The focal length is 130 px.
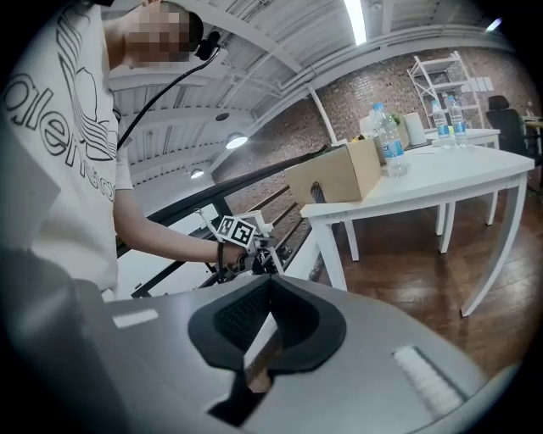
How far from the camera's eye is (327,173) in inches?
12.12

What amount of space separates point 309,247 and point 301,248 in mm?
111

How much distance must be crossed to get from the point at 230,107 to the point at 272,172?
8.941 ft

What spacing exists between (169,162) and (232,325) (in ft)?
13.425

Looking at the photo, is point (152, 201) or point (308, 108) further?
point (152, 201)

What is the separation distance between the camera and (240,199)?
14.580ft

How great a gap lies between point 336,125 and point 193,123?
3042 millimetres

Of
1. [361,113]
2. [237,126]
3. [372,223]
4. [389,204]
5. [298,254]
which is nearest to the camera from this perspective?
[389,204]

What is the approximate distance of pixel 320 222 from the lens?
1.367 feet

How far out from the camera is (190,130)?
234.8 centimetres

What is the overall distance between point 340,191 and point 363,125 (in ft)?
4.230

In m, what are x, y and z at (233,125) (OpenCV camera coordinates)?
(-1.044, -2.415, 2.996)

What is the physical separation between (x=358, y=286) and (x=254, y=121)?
3.847 meters

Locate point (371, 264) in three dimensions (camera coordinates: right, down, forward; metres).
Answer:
(0.833, 0.414, 0.894)

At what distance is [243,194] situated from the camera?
14.022 feet

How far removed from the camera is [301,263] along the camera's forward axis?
104.7 centimetres

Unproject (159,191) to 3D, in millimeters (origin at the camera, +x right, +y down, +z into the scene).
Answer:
(-3607, -766, 3288)

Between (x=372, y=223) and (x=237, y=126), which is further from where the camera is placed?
(x=237, y=126)

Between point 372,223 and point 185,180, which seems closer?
point 372,223

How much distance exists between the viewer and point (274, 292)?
9.4 centimetres

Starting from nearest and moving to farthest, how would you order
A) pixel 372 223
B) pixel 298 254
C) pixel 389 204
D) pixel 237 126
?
pixel 389 204
pixel 298 254
pixel 372 223
pixel 237 126

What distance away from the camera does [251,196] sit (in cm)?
410.0

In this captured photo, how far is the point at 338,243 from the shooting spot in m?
1.291
